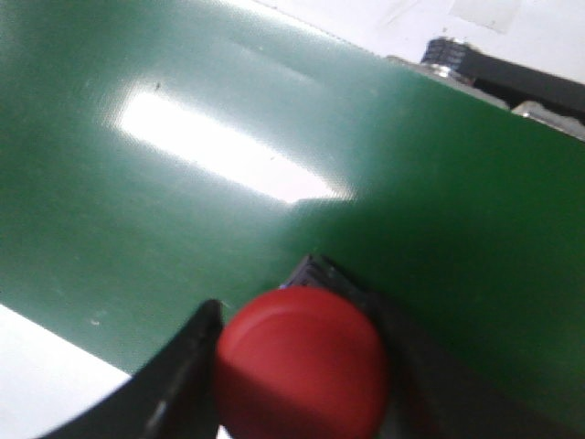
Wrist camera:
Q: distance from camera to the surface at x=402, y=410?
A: 81mm from the camera.
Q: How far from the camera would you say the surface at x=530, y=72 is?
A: I'd estimate 176mm.
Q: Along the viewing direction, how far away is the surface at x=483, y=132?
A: Maybe 162mm.
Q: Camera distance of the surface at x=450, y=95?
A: 163mm, roughly.
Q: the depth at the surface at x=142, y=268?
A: 175mm or so.
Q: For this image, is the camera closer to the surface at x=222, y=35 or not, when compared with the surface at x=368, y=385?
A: No.
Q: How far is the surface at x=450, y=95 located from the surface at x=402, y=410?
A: That's roughly 119mm.
